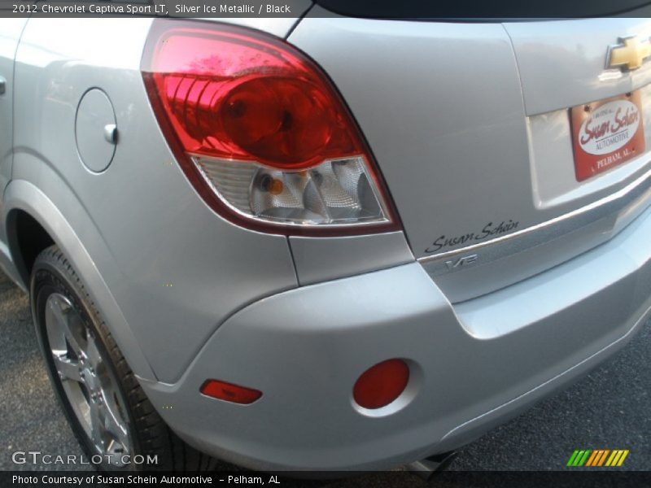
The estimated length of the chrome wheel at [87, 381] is 48 centimeters.
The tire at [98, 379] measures 20 centimeters across.
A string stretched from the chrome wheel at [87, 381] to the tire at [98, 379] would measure 11 centimeters.
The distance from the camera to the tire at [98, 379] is 257 centimeters.
